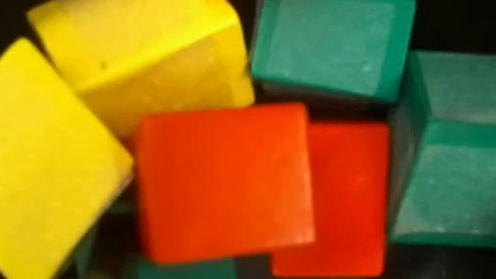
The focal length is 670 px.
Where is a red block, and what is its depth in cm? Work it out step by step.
Pixel: (222, 159)
Endpoints: (137, 191), (309, 177)
Size in the image = √((309 - 137)² + (191 - 177)²) = 173 px
Physical size ≈ 4.0 cm
Depth = focal length · physical size / size in the image = 670 · 4.0 / 173 = 15.5 cm
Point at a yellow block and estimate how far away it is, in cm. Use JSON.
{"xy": [20, 166], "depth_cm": 14.0}
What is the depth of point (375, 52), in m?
0.163
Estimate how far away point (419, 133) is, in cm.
15.3
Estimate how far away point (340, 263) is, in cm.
17.5
